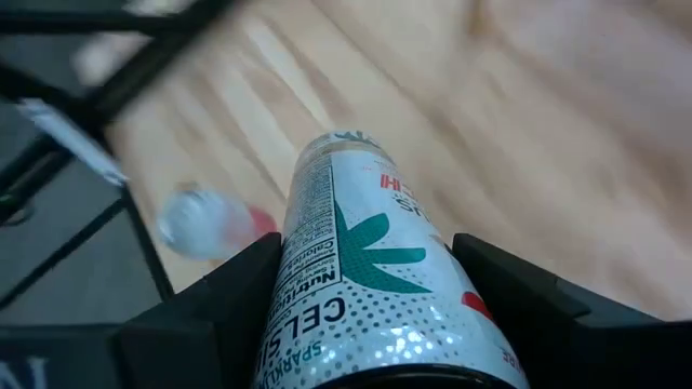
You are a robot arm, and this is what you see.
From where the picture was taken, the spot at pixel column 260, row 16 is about 0.515 m away.
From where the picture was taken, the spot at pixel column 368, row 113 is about 0.414 m away.
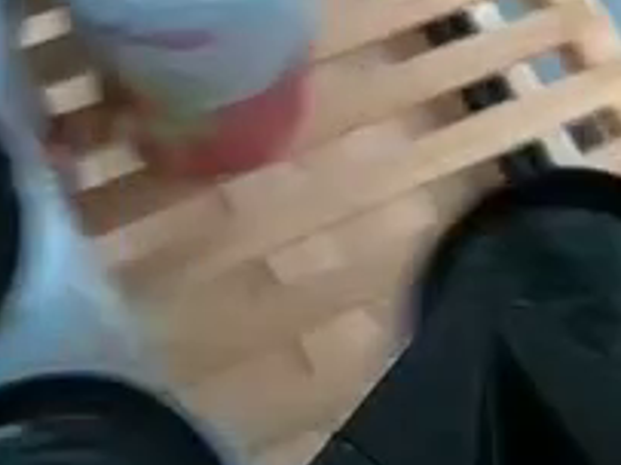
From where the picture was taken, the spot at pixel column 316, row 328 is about 0.307 m away.
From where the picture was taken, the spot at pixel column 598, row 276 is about 0.153 m away.
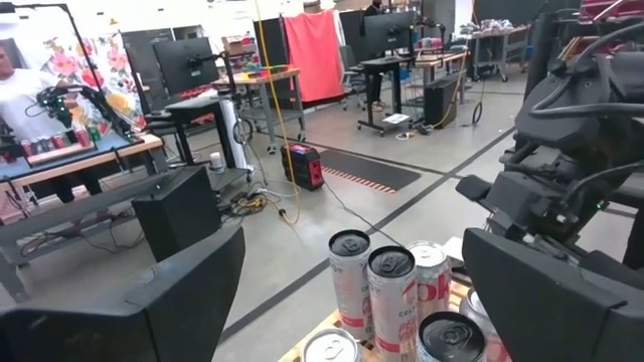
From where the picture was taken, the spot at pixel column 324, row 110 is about 6.037 m away.
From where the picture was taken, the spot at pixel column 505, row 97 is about 5.287 m away.
